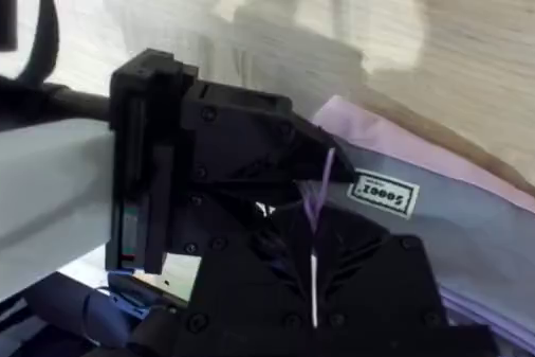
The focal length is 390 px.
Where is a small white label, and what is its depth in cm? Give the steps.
Pixel: (380, 191)
Edge pixels: (355, 182), (414, 202)
Size in pixels = √((414 − 355)² + (202 − 182)²) = 62 px
Physical size ≈ 3.6 cm
Distance = focal length × physical size ÷ size in pixels = 390 × 3.6 ÷ 62 = 22.6 cm
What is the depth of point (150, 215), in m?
0.18
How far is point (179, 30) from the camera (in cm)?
29.3
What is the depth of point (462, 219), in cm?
22.6
